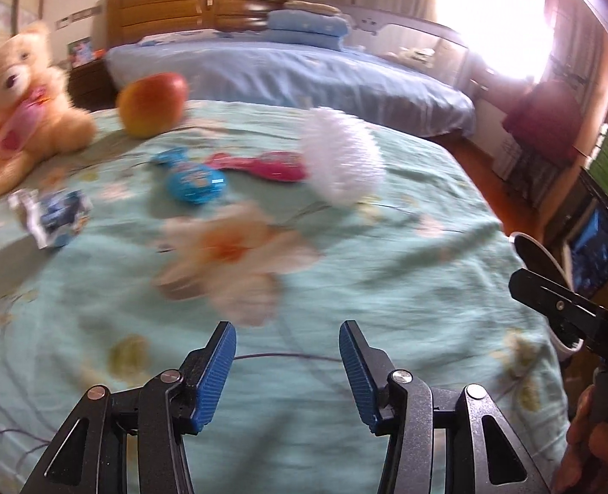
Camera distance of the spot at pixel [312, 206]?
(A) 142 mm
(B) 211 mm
B
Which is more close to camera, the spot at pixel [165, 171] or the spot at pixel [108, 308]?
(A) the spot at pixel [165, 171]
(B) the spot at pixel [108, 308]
B
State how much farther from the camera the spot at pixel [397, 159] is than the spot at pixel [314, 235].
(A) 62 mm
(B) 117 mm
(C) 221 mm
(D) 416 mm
B
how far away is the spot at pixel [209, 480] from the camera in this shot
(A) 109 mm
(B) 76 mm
B
